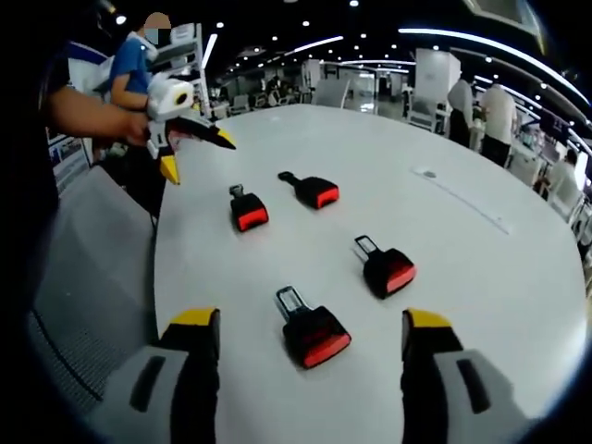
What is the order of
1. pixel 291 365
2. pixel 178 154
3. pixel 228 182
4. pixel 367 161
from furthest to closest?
pixel 178 154
pixel 367 161
pixel 228 182
pixel 291 365

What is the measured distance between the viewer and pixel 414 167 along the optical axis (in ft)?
1.41

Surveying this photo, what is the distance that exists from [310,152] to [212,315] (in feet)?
1.67

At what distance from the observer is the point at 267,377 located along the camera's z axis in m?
0.14

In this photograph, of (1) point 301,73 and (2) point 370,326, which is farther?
(1) point 301,73

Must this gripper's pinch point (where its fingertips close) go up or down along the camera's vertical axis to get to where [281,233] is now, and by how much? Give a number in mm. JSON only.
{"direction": "up", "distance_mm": 51}

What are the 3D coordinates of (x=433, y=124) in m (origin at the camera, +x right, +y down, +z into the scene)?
(1.845, -1.440, 2.033)

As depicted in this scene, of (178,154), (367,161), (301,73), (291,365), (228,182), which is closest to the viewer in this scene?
(291,365)

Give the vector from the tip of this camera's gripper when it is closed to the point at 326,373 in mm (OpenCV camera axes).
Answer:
(17, 70, 12)

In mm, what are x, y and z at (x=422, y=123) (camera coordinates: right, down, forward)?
(1723, -1484, 2153)

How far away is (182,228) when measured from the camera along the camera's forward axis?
301mm

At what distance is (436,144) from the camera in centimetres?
61.4

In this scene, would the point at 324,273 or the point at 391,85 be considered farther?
the point at 391,85

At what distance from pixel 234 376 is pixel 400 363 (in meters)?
0.16

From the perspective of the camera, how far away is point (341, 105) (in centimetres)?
130.5

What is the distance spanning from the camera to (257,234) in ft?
0.92

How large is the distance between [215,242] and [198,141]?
0.79m

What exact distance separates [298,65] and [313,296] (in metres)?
6.94

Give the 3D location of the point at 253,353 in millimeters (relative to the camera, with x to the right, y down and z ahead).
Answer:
(-48, 123, 153)

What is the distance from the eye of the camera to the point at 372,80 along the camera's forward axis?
4465 mm

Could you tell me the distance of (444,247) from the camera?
23.3cm

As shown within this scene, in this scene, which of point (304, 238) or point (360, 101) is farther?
point (360, 101)

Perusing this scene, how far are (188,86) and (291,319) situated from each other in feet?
1.19

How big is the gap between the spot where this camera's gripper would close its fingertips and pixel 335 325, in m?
0.04

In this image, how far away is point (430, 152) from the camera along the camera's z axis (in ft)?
1.75

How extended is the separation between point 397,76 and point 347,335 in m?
6.39

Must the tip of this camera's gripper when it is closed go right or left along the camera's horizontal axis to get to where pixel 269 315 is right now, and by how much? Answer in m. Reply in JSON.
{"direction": "left", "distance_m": 0.039}
